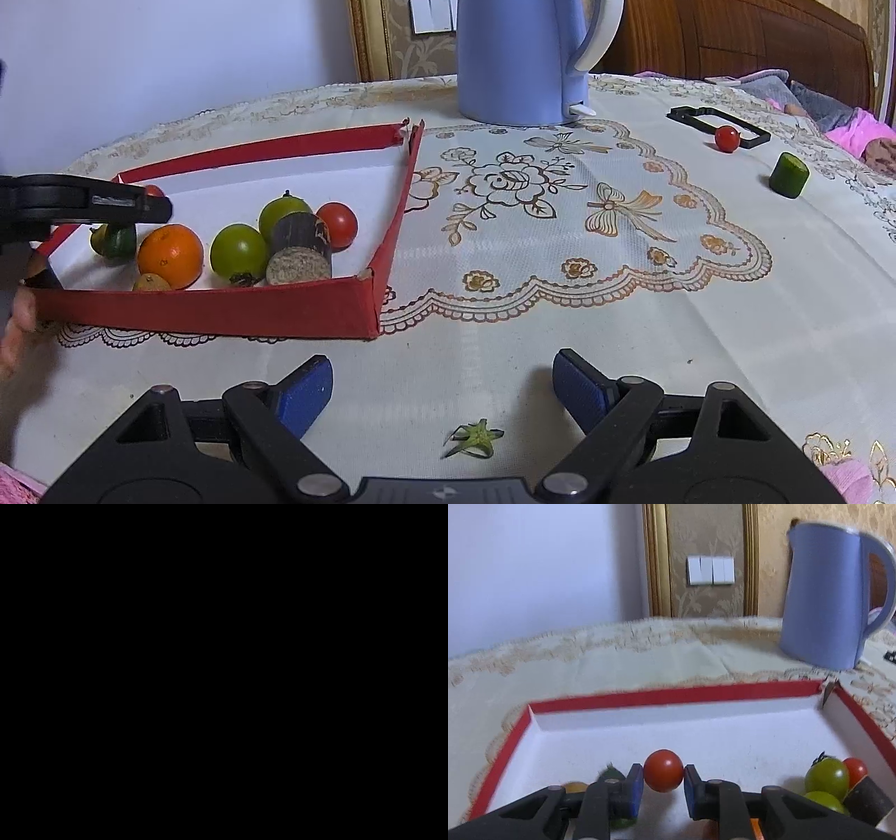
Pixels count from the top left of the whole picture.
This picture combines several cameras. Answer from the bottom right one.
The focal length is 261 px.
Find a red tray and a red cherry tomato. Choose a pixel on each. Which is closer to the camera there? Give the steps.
Red tray: pixel (672, 696), depth: about 23.4 cm
Red cherry tomato: pixel (663, 771), depth: about 13.8 cm
Compare the depths: 13.8 < 23.4
Closer to the camera: red cherry tomato
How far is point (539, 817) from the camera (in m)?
0.07
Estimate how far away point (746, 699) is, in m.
0.24
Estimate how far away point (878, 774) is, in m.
0.16
